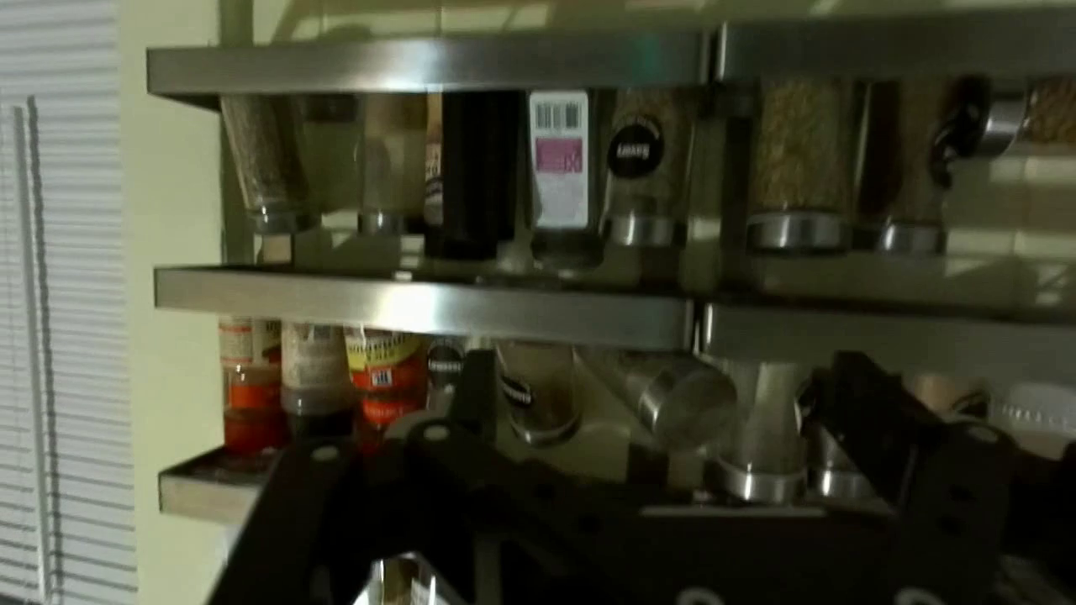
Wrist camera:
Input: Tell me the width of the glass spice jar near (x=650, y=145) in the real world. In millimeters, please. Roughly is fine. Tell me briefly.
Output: Roughly 39 mm.
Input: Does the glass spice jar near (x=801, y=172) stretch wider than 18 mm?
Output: Yes
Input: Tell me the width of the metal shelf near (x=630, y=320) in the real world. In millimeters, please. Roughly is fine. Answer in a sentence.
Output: I'd say 26 mm.
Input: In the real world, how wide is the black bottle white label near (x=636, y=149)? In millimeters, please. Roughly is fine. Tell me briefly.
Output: The black bottle white label near (x=636, y=149): about 26 mm.
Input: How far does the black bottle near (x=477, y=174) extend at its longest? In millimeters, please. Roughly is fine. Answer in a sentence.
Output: It measures roughly 94 mm.
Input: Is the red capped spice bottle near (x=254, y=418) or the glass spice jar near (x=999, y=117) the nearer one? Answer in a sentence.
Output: That would be the glass spice jar.
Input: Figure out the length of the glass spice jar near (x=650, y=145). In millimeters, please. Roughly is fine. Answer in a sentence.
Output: I'd say 73 mm.
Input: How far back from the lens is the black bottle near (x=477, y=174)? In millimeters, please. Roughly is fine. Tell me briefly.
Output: Depth: 314 mm.
